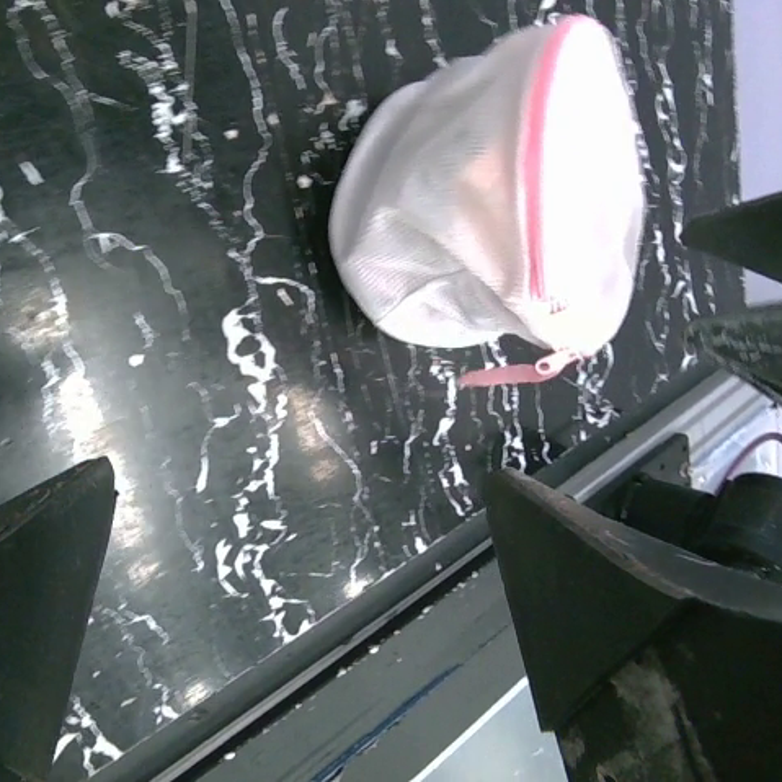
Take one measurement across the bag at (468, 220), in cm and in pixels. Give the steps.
Actual span ≈ 15.5 cm
Endpoints: (333, 256), (640, 176)
Apparent span = √((640 − 333)² + (256 − 176)²) = 317 px
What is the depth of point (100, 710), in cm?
32.8
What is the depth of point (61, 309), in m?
0.29
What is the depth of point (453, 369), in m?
0.44
